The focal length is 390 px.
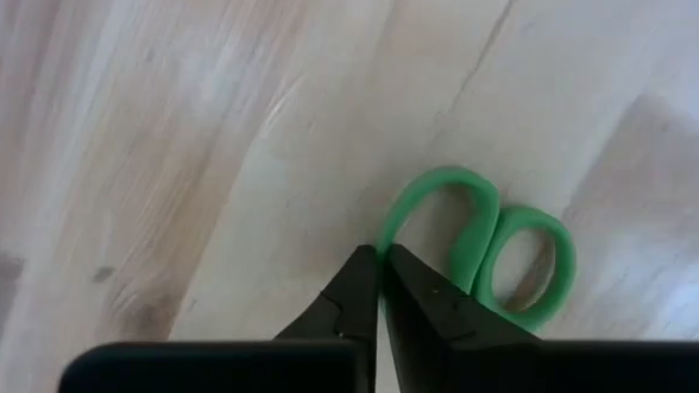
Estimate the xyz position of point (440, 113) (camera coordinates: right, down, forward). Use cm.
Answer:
(2.4, -2.2, 10.4)

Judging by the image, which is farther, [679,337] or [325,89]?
[679,337]

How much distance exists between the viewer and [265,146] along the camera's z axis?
0.103 m

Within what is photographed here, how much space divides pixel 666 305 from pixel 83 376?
0.153 meters

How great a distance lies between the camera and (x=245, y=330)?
11.6 cm

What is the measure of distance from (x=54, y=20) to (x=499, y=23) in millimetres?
112

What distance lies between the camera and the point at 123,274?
0.110 metres

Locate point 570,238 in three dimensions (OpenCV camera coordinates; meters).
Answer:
(0.063, 0.012, 0.110)

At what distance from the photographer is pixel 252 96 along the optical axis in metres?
0.100

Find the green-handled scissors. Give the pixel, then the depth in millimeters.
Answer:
[489,243], 108 millimeters

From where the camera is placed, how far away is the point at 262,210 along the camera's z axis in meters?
0.107

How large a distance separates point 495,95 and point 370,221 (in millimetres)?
48

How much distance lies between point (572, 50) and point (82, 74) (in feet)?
0.418

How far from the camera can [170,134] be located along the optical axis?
0.101 m

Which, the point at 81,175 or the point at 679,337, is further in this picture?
the point at 679,337

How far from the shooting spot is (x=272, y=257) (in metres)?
0.111

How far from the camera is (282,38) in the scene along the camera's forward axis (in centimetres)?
9.7
